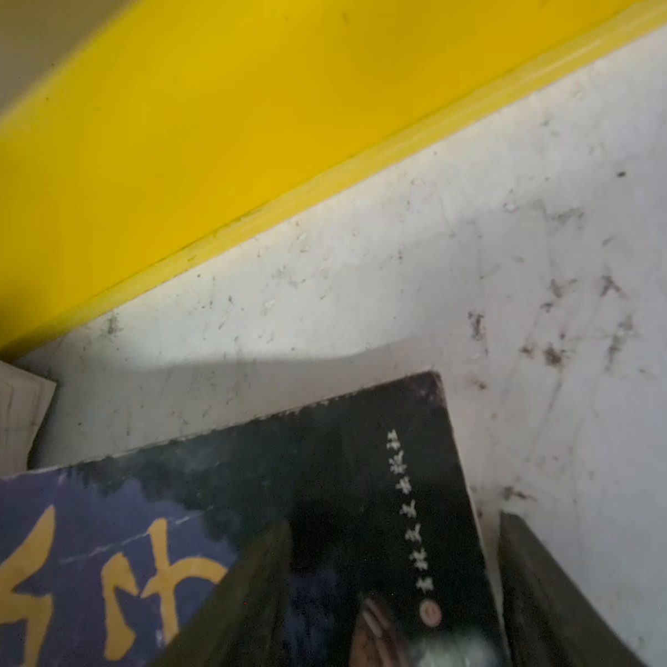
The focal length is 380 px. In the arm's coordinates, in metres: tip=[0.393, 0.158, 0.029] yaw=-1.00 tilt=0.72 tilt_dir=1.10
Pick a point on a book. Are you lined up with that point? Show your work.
Book: at (59, 566)
Going straight down, the gripper lands at: (385, 537)
Error right in the image ~ -0.102 m
Error up in the image ~ -0.015 m
Image right, in the arm's axes = (cos(yaw), sin(yaw)) = (cos(-1.00), sin(-1.00)) = (0.540, -0.841)
Image up, in the arm's axes = (-sin(yaw), cos(yaw)) = (0.841, 0.540)
Move = error right * image right + error up * image up = -0.102 * (0.540, -0.841) + (-0.015) * (0.841, 0.540) = (-0.068, 0.078) m
Goal = tip + move = (0.393, 0.158) + (-0.068, 0.078) = (0.325, 0.236) m
Length of the move = sqrt((-0.068)**2 + 0.078**2) = 0.103 m
Lined up (within 0.02 m)? 0.103 >= 0.02, so no
